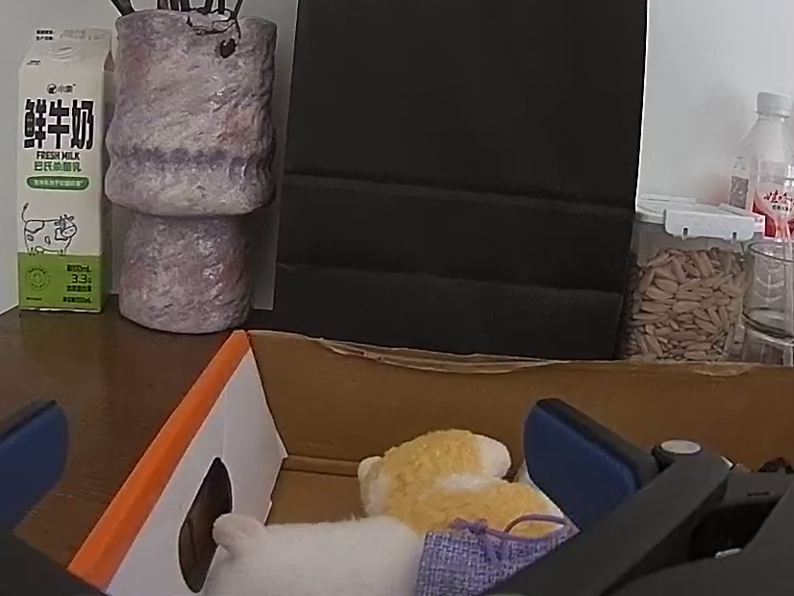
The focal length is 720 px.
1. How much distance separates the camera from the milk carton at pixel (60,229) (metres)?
0.568
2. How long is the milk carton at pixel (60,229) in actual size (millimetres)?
233
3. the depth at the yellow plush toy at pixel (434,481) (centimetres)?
23.9
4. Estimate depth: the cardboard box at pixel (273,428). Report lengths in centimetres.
34.2
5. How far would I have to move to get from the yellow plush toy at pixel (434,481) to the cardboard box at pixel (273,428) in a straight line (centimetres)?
11.9
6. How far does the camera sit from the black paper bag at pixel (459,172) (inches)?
19.6
